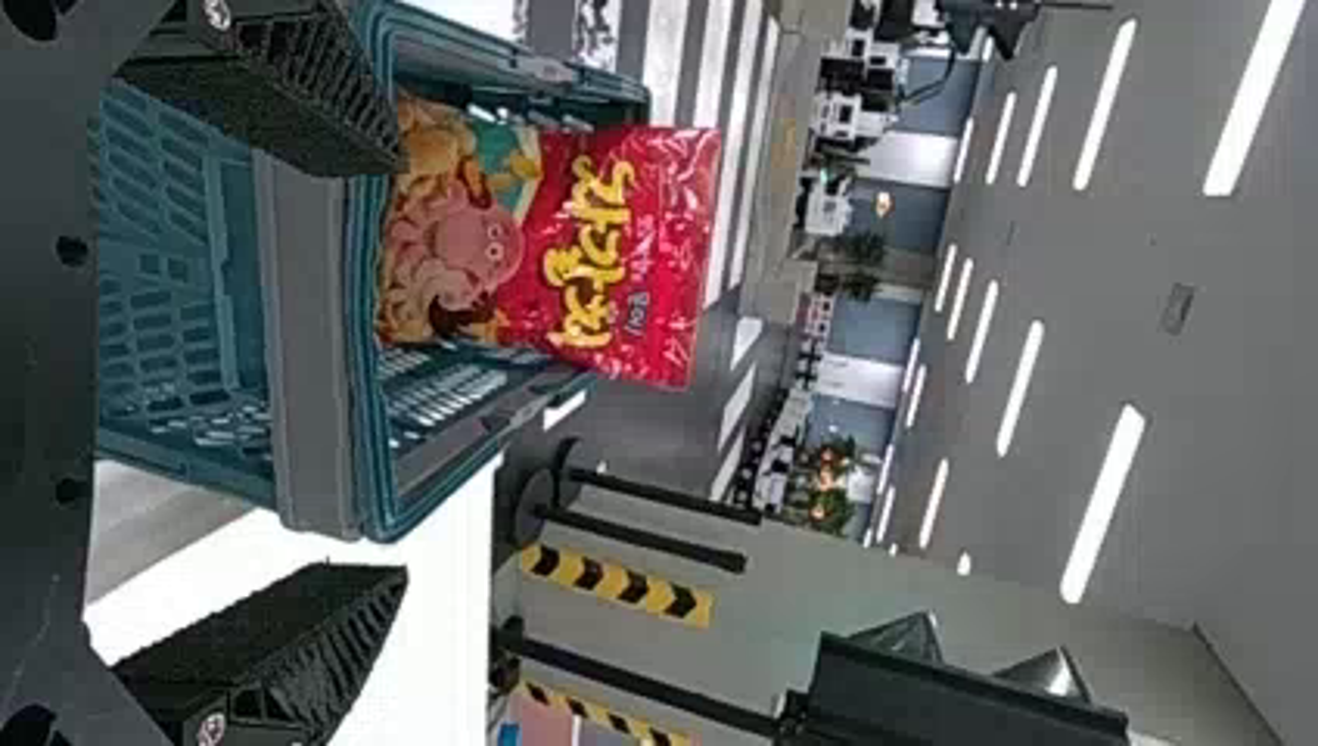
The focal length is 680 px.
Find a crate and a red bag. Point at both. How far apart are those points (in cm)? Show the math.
Crate: at (231, 418), depth ≈ 30.0 cm
Red bag: at (551, 225), depth ≈ 41.9 cm
Gap across the image ≈ 16.7 cm
Depth gap = 41.9 − 30.0 = 11.9 cm
Straight-line distance = √(gap across the image² + depth gap²) = √(16.7² + 11.9²) = 20.5 cm
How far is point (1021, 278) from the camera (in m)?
6.845
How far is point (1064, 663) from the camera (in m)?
1.757
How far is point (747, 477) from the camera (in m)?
9.414
